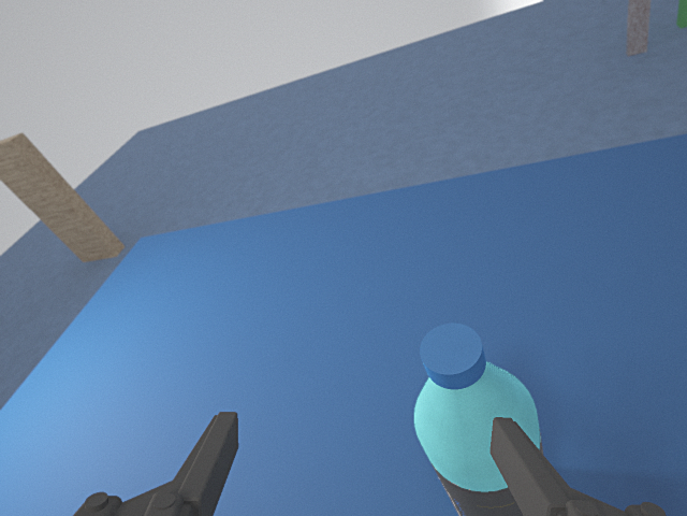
Q: How far is the bottle seen at (x=468, y=419) from where the picture was taken, in metres?
A: 0.216 m
Q: Pixel (x=503, y=141): less than 6 m from camera?
A: Yes
Q: From the camera, how far is pixel (x=447, y=510), in metres?
A: 0.351 m
Q: Depth reading at pixel (x=573, y=301), in metres?
A: 0.450 m
Q: Give the depth of pixel (x=292, y=200) relative to the camera. Give it in metres.
A: 2.788 m
